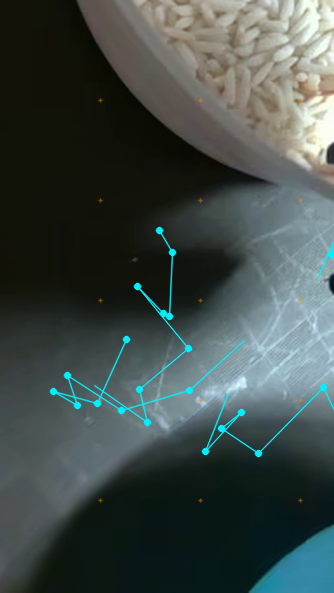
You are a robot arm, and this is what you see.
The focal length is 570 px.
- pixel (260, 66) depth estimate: 11.1 cm.
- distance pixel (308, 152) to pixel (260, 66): 2.0 cm.
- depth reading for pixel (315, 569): 11.1 cm.
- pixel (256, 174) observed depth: 11.3 cm.
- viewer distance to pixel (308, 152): 11.4 cm.
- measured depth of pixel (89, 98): 10.4 cm.
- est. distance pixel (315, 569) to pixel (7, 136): 9.8 cm.
